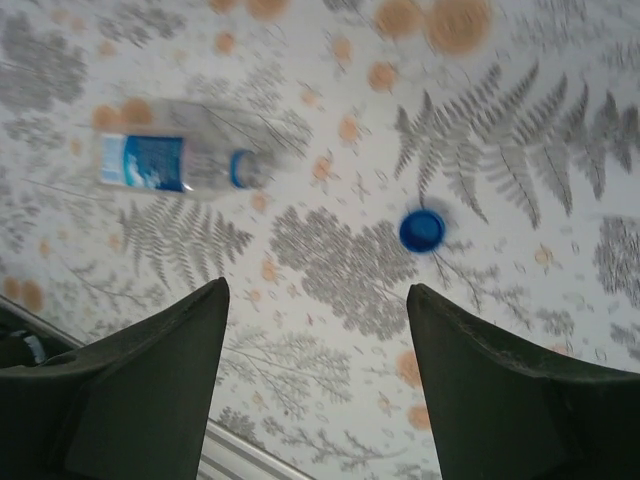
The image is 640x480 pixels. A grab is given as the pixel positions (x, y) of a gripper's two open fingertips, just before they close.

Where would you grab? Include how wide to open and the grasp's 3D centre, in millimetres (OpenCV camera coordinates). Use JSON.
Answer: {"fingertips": [[167, 200], [168, 124]], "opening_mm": 62, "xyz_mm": [-128, -63, 326]}

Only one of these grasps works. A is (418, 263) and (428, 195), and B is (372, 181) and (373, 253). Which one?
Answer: A

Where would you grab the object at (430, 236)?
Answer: [[421, 191], [424, 266]]

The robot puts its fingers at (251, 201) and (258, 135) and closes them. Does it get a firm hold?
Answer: Yes

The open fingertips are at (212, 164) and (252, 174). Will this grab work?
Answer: No

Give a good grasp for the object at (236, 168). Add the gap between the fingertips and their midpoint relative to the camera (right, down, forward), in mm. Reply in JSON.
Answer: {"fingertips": [[252, 199], [261, 137]], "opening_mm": 49, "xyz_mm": [-52, -55, 311]}

